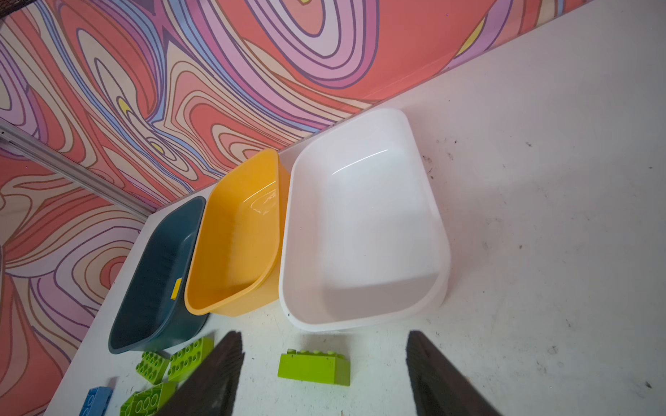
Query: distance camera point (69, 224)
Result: About 0.612 m.
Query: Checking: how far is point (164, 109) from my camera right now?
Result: About 0.506 m.
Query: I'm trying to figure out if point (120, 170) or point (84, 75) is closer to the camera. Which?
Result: Point (84, 75).
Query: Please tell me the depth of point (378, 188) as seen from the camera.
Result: About 0.331 m.
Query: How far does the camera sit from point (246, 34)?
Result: About 0.394 m.
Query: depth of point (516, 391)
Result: About 0.180 m.
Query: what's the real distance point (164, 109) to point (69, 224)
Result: About 0.430 m.
